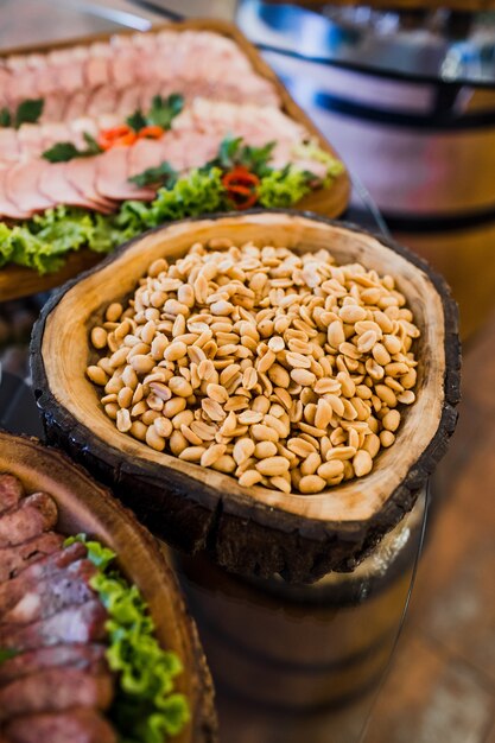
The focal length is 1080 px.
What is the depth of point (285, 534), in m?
0.49
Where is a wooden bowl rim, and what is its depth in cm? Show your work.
Location: (248, 501)
Edge pixels: (35, 383), (455, 412)
Size in the image = sqrt((455 - 35)**2 + (412 - 383)**2) = 421 px
Real size ~ 19.9 cm
Depth = focal length * real size / size in the image = 1080 * 19.9 / 421 = 51.0 cm
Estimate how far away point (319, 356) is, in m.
0.56
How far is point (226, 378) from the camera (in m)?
0.55
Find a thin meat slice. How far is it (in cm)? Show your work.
Location: (62, 188)
Edge pixels: (42, 170), (99, 209)
Size in the image = sqrt((99 - 42)**2 + (209 - 170)**2) = 69 px
Real size ~ 4.4 cm
Depth = focal length * real size / size in the image = 1080 * 4.4 / 69 = 68.9 cm
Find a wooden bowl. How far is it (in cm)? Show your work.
Location: (210, 491)
Edge pixels: (32, 370), (445, 445)
Size in the image = sqrt((445 - 32)**2 + (445 - 370)**2) = 420 px
Real size ~ 20.2 cm
Depth = focal length * real size / size in the image = 1080 * 20.2 / 420 = 51.9 cm
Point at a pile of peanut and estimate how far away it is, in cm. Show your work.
Location: (260, 364)
Edge pixels: (94, 345), (414, 379)
Size in the image = sqrt((414 - 94)**2 + (379 - 345)**2) = 322 px
Real size ~ 16.7 cm
Depth = focal length * real size / size in the image = 1080 * 16.7 / 322 = 56.0 cm
